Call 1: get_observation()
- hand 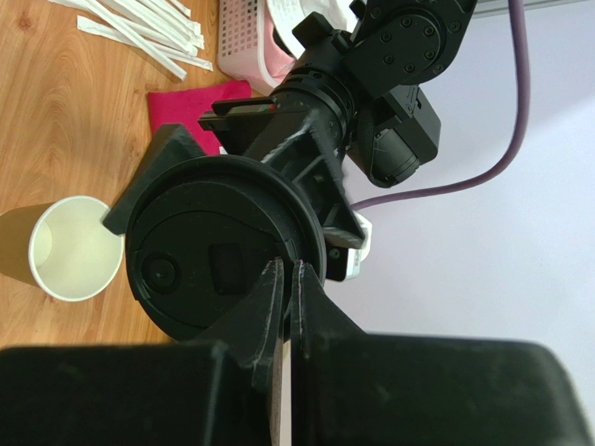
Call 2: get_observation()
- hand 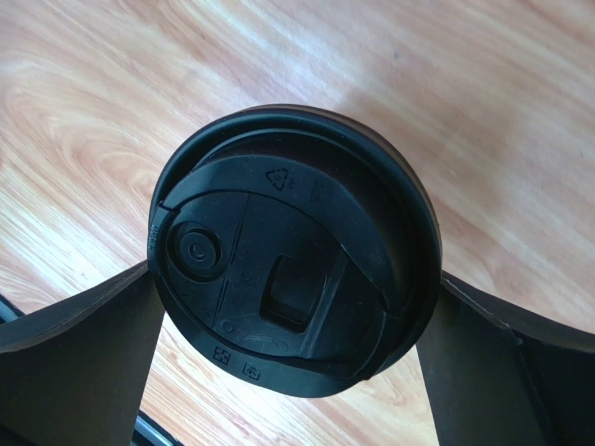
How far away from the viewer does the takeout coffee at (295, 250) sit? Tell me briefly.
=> About 0.10 m from the camera.
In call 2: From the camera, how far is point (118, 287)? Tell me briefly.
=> Approximately 0.11 m.
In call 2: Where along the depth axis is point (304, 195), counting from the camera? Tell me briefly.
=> It's roughly 0.10 m from the lens.
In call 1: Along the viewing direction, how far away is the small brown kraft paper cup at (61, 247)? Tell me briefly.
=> I'd estimate 0.38 m.
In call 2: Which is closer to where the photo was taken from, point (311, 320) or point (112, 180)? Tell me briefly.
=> That's point (311, 320).
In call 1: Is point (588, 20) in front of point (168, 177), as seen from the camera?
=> No.
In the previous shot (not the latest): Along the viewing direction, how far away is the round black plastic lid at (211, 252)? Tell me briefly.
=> 0.15 m, roughly.
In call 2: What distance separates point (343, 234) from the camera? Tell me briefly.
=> Roughly 0.10 m from the viewpoint.
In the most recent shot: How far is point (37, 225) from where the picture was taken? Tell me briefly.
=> 0.28 m or so.
